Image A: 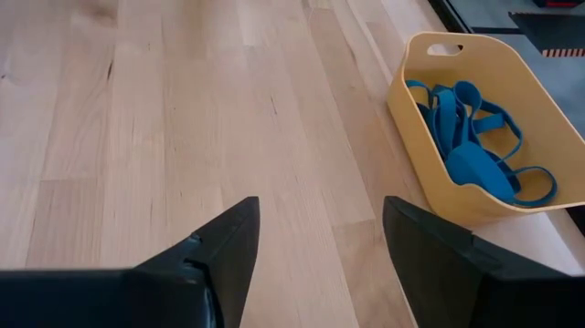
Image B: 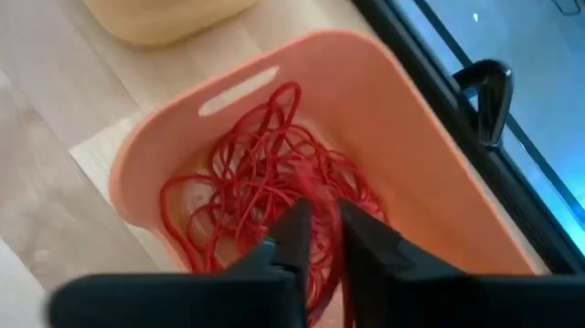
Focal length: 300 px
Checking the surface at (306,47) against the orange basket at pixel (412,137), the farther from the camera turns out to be the orange basket at pixel (412,137).
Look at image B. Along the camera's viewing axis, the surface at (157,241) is 176 millimetres out.
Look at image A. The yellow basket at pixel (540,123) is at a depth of 309 millimetres.
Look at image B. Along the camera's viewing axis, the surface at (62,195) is 166 millimetres out.
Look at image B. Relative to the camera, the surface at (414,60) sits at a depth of 252 millimetres.
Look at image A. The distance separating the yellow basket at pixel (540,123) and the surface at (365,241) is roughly 227 millimetres.
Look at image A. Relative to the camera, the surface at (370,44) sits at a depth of 415 millimetres.
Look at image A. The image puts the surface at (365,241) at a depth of 270 millimetres.
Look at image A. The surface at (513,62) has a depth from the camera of 330 millimetres.
